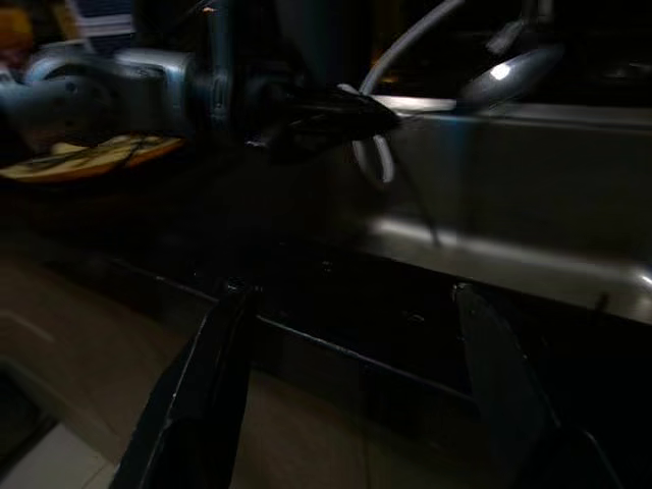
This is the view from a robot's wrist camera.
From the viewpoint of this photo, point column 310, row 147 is 28.5 centimeters away.
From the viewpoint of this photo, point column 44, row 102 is 24.4 centimeters away.
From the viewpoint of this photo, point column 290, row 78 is 26.4 centimeters away.
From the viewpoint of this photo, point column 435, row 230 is 60.8 centimeters away.
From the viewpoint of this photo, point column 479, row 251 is 58.4 centimeters away.
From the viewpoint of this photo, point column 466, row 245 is 59.4 centimeters away.
